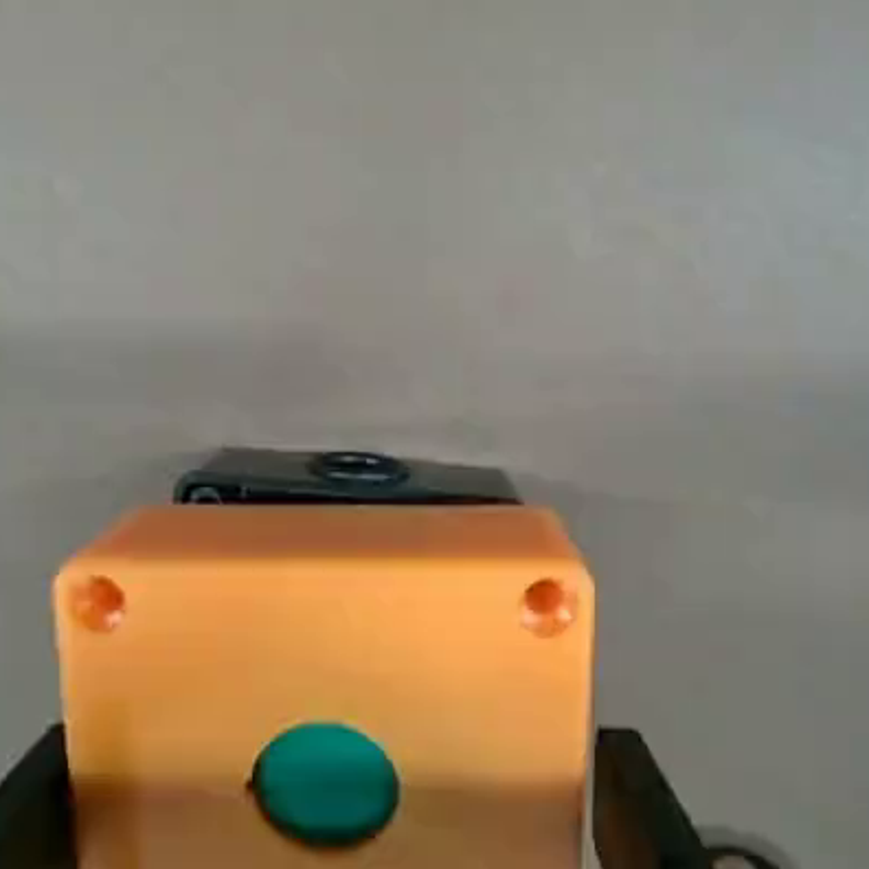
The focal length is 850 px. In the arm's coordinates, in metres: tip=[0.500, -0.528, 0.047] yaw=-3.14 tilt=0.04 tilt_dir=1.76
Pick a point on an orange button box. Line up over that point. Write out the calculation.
Orange button box: at (325, 738)
Going straight down, the gripper lands at: (351, 740)
Error right in the image ≈ -0.002 m
Error up in the image ≈ 0.016 m
Image right, in the arm's axes = (cos(yaw), sin(yaw)) = (cos(-3.14), sin(-3.14)) = (-1.000, -0.002)
Image up, in the arm's axes = (-sin(yaw), cos(yaw)) = (0.002, -1.000)
Move = error right × image right + error up × image up = -0.002 × (-1.000, -0.002) + 0.016 × (0.002, -1.000) = (0.002, -0.016) m
New position = tip + move = (0.500, -0.528) + (0.002, -0.016) = (0.502, -0.544) m
Distance to move = √(0.002² + (-0.016)²) = 0.016 m
Lined up already (within 0.02 m)? 0.016 < 0.02, so yes
